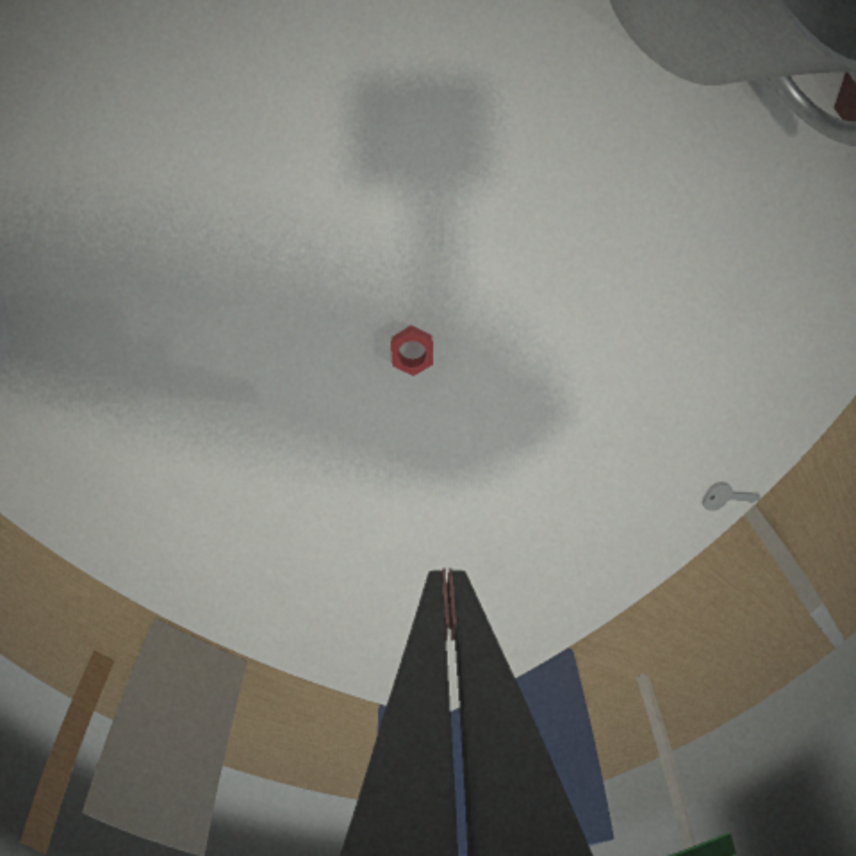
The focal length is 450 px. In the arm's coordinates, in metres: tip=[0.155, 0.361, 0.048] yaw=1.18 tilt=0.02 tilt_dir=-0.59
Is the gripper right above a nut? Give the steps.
Nut: pixel (412, 362)
Where the gripper would land: (434, 419)
Gap right in the image ~ -0.010 m
Gap up in the image ~ 0.029 m
Image right, in the arm's axes = (cos(yaw), sin(yaw)) = (cos(1.18), sin(1.18)) = (0.381, 0.925)
Image up, in the arm's axes = (-sin(yaw), cos(yaw)) = (-0.925, 0.381)
Move = gap right * image right + gap up * image up = -0.010 * (0.381, 0.925) + 0.029 * (-0.925, 0.381) = (-0.031, 0.002) m
Target = tip + move = (0.155, 0.361) + (-0.031, 0.002) = (0.124, 0.363) m
Length of the move = sqrt((-0.031)**2 + 0.002**2) = 0.031 m
Lined up (within 0.02 m)? 0.031 >= 0.02, so no
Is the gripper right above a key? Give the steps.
Key: pixel (726, 494)
Where the gripper would land: (434, 419)
Gap right in the image ~ 0.175 m
Gap up in the image ~ -0.048 m
Image right, in the arm's axes = (cos(yaw), sin(yaw)) = (cos(1.18), sin(1.18)) = (0.381, 0.925)
Image up, in the arm's axes = (-sin(yaw), cos(yaw)) = (-0.925, 0.381)
Move = gap right * image right + gap up * image up = 0.175 * (0.381, 0.925) + (-0.048) * (-0.925, 0.381) = (0.111, 0.144) m
Target = tip + move = (0.155, 0.361) + (0.111, 0.144) = (0.266, 0.505) m
Length of the move = sqrt(0.111**2 + 0.144**2) = 0.182 m
Lined up (within 0.02 m)? 0.182 >= 0.02, so no
